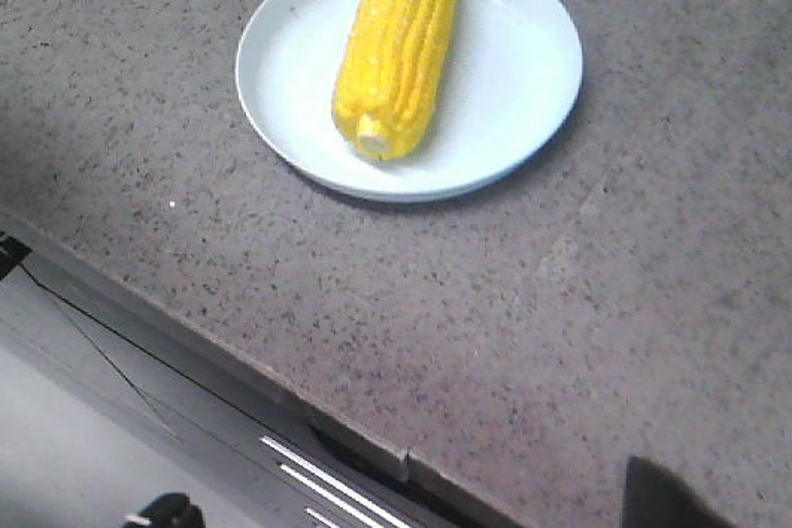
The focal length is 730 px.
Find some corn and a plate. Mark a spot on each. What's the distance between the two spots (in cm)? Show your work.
Corn: pixel (390, 73), depth ≈ 34.8 cm
Plate: pixel (509, 88), depth ≈ 40.3 cm
Gap across the image ≈ 6.5 cm
Depth gap = 40.3 − 34.8 = 5.5 cm
Straight-line distance = √(gap across the image² + depth gap²) = √(6.5² + 5.5²) = 8.5 cm
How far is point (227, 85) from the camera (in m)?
0.414
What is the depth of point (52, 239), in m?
0.372
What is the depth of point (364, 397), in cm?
32.9
